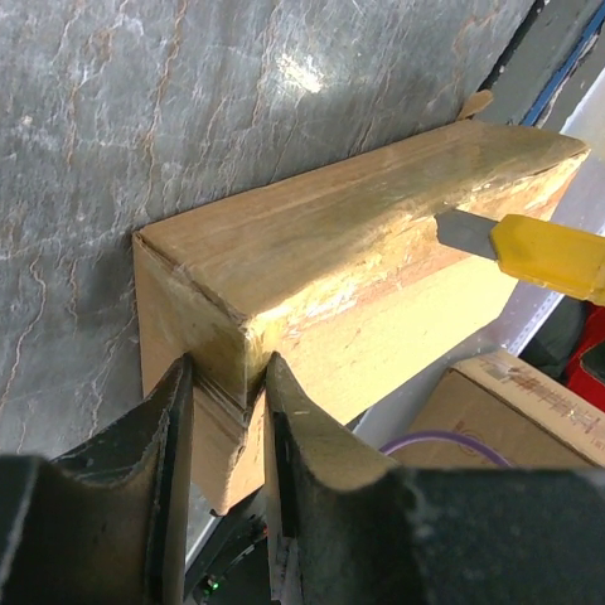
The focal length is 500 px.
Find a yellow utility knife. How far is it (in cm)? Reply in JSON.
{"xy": [576, 264], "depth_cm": 14.2}
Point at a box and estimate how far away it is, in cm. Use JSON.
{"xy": [495, 400], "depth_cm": 41.9}
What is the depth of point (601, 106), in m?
0.336
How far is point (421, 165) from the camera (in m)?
0.179
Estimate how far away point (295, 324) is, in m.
0.131
